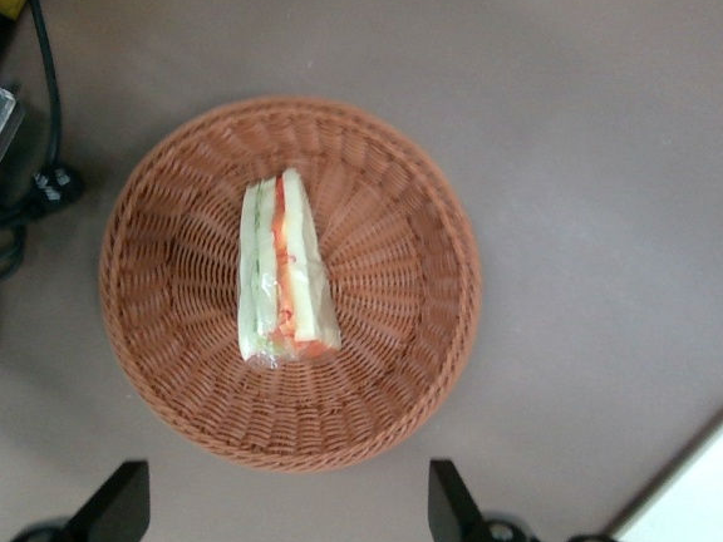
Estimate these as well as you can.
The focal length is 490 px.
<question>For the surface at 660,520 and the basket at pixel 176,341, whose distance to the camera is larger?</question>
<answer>the surface at 660,520</answer>
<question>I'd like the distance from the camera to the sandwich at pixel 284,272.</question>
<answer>349 mm</answer>
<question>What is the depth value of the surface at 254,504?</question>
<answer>456 mm</answer>
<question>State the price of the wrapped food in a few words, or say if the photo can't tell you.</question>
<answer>Can't tell its price</answer>
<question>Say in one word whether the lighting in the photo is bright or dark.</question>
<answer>Bright</answer>
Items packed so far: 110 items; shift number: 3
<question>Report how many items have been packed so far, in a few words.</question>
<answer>110 items</answer>
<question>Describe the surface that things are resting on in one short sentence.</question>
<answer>Things are resting on a plain, smooth grey surface.</answer>
